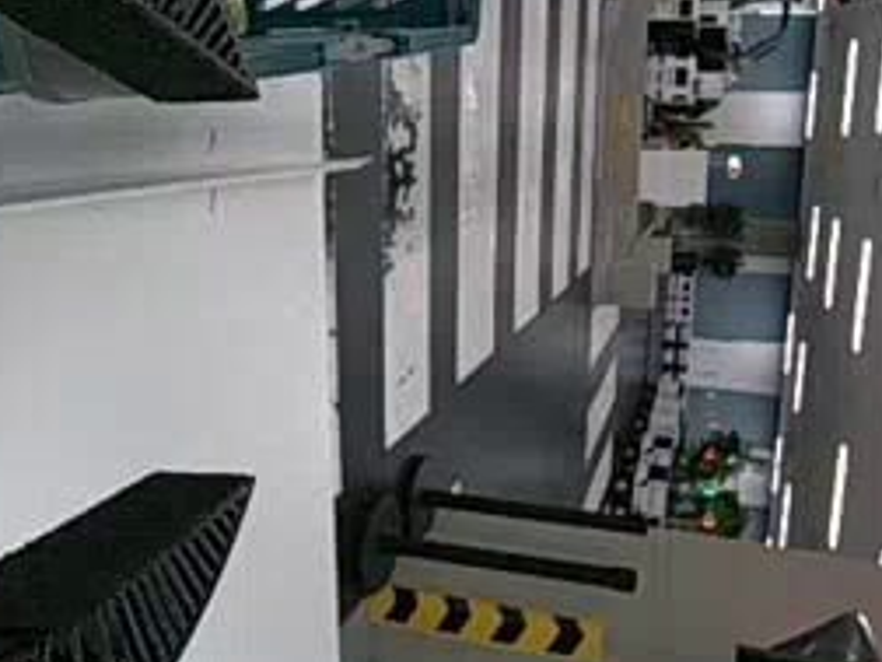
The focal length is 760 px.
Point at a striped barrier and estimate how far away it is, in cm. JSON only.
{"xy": [477, 621], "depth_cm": 250.1}
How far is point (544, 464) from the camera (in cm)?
533.1
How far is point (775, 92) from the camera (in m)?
12.859
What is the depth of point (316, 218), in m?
0.604
